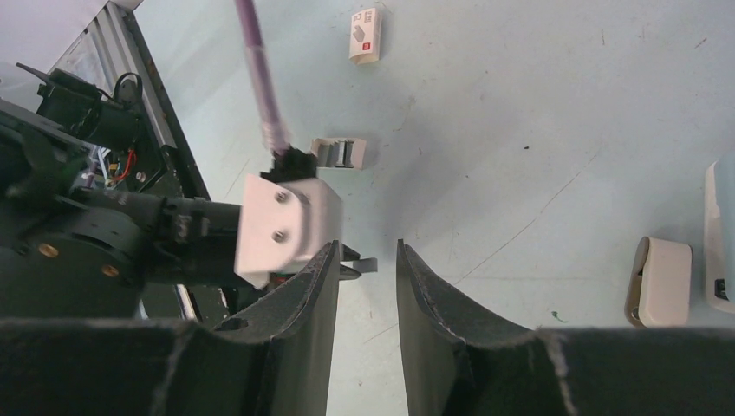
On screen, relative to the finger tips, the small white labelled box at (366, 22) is higher.
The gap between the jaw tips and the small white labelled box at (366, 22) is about 13.2in.
